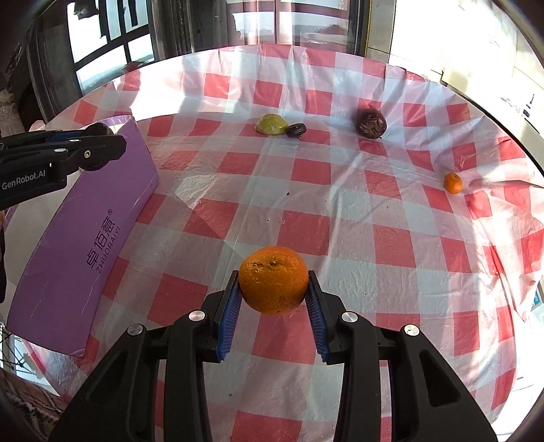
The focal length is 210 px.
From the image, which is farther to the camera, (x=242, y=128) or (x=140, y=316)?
(x=242, y=128)

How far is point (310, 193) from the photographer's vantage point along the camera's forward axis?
27.1cm

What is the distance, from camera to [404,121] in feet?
1.13

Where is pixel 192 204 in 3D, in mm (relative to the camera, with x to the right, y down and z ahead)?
(-107, -28, 263)

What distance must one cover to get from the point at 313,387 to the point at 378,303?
0.10m

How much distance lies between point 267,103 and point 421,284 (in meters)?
0.42

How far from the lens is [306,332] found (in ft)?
0.56

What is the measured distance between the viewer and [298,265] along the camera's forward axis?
3.97 inches

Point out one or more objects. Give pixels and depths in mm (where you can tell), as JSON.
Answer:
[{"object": "open purple cardboard box", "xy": [85, 231]}, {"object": "dimpled orange mandarin", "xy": [274, 279], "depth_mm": 94}, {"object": "worktop", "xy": [340, 238], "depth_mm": 229}]

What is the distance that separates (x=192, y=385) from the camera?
4.3 centimetres

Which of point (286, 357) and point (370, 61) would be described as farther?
point (370, 61)

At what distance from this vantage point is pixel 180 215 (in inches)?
9.93

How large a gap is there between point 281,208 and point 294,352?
0.536 ft

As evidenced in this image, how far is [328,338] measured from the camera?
0.07m

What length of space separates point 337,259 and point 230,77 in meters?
0.40

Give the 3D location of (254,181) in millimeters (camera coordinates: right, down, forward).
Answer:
(-26, -61, 286)

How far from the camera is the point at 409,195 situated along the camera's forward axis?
0.27 meters

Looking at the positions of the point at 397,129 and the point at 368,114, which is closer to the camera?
the point at 368,114
